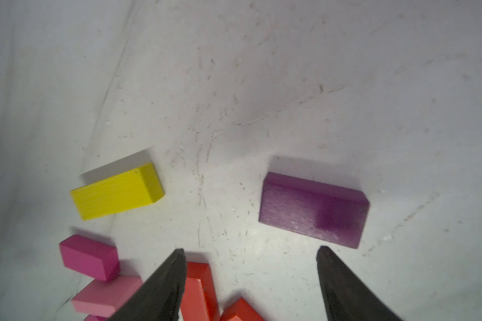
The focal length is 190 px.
Question: Ignoring left-right and up-down, how far ahead of the fingers along the approach axis is the dark purple block at [312, 210]?
1: 9.9 centimeters
2: 2.2 centimeters
3: 4.6 centimeters
Answer: 2

Question: In the wrist-mounted camera's picture, how far above or below the tool's aim does the dark purple block at [312, 210] appear?
Answer: up: 1.1 centimeters

Question: Quick one: lateral offset from the jaws to the dark purple block at [312, 210]?
1: left: 3.6 centimeters
2: right: 3.6 centimeters
Answer: 2

